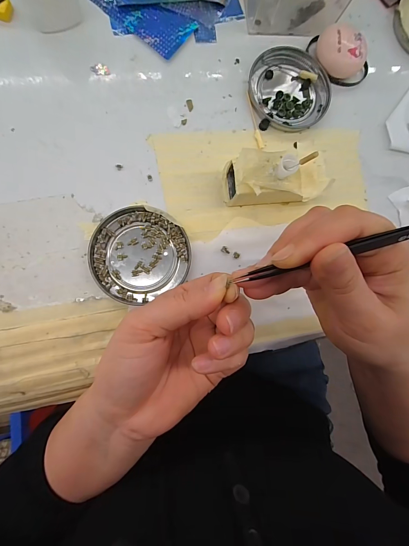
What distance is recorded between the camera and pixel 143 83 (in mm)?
246

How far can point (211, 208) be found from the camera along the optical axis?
24.8 centimetres

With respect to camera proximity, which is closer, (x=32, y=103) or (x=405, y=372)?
(x=405, y=372)

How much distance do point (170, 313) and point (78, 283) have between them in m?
0.112

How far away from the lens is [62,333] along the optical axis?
217mm

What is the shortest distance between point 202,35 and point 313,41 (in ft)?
0.357

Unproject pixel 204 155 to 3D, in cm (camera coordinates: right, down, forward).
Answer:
(0.0, -10.6, 25.0)

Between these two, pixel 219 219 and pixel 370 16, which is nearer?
pixel 219 219

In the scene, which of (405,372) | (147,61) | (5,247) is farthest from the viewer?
(147,61)

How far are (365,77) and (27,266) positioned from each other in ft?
1.196

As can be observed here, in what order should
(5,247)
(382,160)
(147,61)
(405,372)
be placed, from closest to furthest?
(405,372), (5,247), (147,61), (382,160)

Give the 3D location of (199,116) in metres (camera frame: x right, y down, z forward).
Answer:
(-0.005, -0.143, 0.252)

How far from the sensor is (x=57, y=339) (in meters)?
0.216

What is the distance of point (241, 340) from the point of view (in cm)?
16.1

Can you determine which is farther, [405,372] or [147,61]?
[147,61]

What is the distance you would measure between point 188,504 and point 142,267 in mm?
168

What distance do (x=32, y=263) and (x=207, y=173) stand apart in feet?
0.538

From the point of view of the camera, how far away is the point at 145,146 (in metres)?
0.244

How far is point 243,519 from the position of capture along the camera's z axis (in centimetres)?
17.8

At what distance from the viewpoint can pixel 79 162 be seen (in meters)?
0.235

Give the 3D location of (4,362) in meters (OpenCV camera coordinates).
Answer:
(-0.149, 0.066, 0.211)

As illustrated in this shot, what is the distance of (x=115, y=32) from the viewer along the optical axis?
247 millimetres

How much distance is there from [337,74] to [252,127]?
0.325 feet
